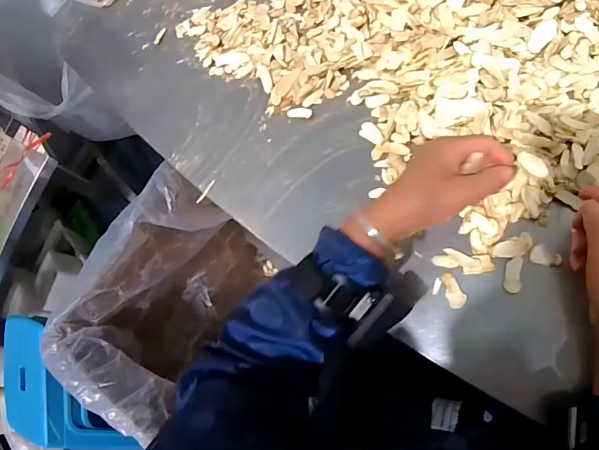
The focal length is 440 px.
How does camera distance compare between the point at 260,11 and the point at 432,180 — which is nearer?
the point at 432,180

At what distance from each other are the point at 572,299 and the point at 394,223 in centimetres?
21.1

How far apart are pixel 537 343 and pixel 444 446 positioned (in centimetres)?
14.3

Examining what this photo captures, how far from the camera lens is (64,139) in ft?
6.580

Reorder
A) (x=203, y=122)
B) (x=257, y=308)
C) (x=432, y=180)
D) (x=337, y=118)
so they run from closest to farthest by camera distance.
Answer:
(x=432, y=180) < (x=257, y=308) < (x=337, y=118) < (x=203, y=122)

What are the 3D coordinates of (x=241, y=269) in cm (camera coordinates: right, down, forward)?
(-15.9, 12.0, 117.8)

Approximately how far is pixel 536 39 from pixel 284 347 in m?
0.426

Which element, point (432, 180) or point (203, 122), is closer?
point (432, 180)

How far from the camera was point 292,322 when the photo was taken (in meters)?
0.366

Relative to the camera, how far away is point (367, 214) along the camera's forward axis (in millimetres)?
362

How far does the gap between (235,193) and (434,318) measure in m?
0.299

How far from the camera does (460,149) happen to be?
35.2 cm

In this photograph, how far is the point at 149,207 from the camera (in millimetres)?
740

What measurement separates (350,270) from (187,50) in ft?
1.822

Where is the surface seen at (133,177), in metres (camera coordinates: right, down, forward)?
(-0.700, -0.177, 1.710)

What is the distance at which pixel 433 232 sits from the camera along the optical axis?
456mm

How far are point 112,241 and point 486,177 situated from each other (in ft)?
2.088

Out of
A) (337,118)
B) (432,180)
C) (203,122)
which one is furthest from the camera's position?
(203,122)

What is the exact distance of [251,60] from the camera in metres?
0.628

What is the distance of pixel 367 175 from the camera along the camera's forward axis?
503 millimetres

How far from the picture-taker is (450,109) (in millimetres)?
445

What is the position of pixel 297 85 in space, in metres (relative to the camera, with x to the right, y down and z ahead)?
(-0.006, -0.186, 0.565)
